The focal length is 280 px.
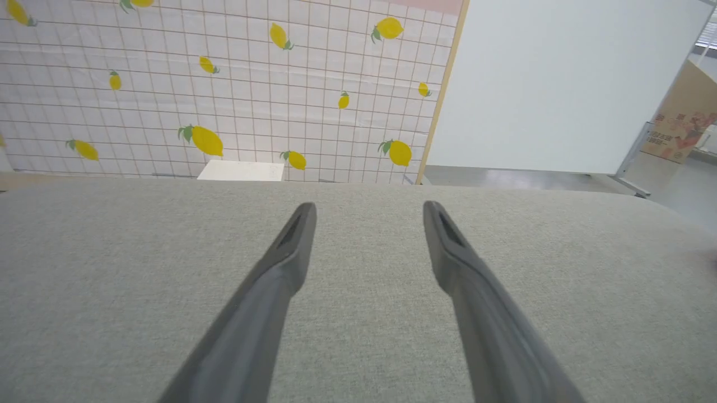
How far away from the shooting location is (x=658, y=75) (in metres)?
1.056

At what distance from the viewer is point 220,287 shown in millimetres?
215

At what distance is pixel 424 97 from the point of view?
0.826 meters

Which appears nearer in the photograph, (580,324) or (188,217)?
(580,324)

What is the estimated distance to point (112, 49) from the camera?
2.118 ft

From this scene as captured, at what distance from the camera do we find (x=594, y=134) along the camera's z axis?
3.848 ft

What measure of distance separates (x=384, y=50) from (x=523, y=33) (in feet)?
1.761

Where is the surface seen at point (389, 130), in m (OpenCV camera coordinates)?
(0.105, -0.192, 0.865)

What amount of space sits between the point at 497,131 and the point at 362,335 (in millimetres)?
1120

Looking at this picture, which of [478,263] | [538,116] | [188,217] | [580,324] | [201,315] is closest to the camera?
[478,263]

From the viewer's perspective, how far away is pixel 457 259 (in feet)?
0.305

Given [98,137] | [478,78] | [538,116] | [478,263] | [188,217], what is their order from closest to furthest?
[478,263], [188,217], [98,137], [478,78], [538,116]

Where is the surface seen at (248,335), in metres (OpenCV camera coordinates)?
(-0.025, 0.033, 0.062)

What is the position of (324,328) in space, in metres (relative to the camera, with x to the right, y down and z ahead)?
(-0.022, 0.098, 0.195)

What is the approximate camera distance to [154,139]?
78.0cm

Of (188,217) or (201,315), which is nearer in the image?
(201,315)

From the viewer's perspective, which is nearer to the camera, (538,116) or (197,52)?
(197,52)

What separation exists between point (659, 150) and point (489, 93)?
6.151 feet

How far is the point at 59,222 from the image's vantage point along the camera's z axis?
0.264 meters

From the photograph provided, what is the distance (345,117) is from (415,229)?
1.929ft

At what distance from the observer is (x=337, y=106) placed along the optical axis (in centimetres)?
80.3

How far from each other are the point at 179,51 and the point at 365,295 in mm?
769

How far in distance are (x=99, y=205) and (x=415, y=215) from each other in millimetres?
359
